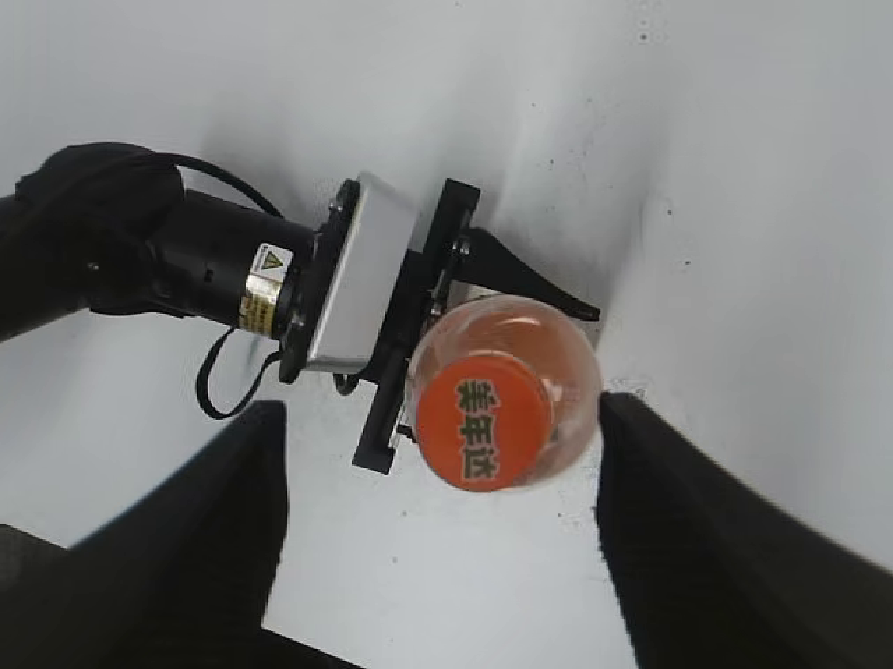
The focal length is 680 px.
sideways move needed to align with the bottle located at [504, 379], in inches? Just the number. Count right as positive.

0.6

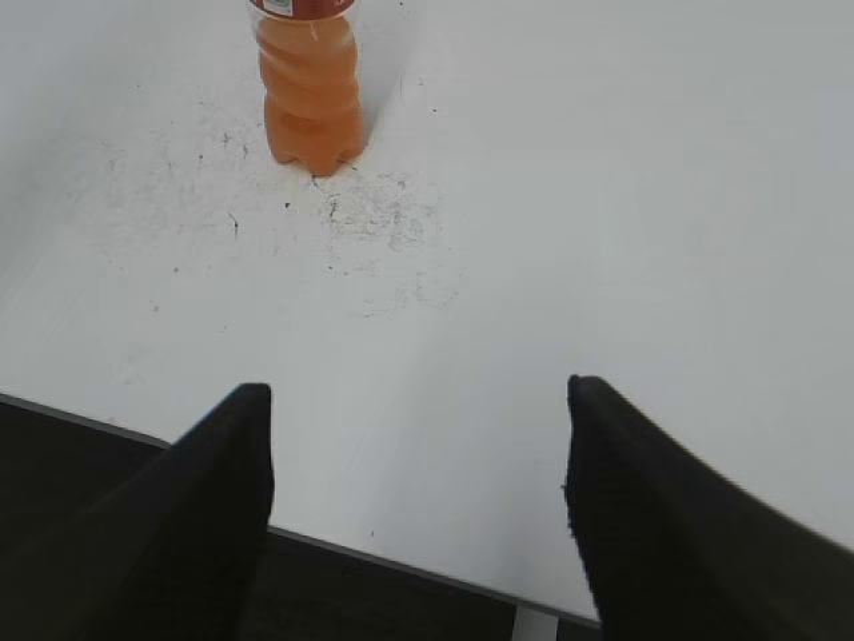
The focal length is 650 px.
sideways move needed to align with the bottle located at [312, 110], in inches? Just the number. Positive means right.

-2.2

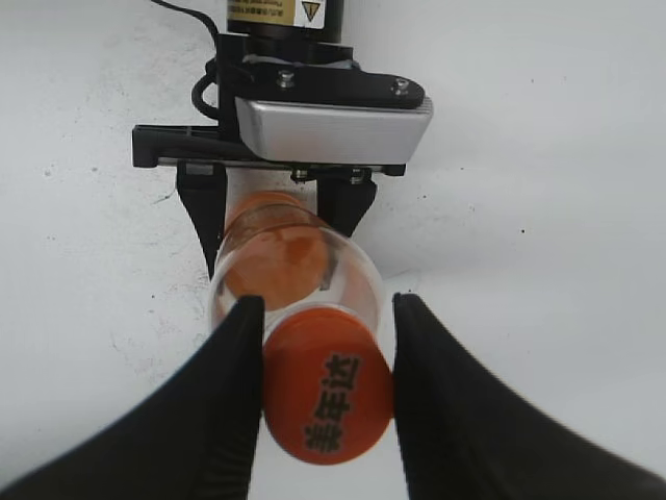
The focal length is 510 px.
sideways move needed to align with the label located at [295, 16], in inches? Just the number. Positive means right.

-0.5

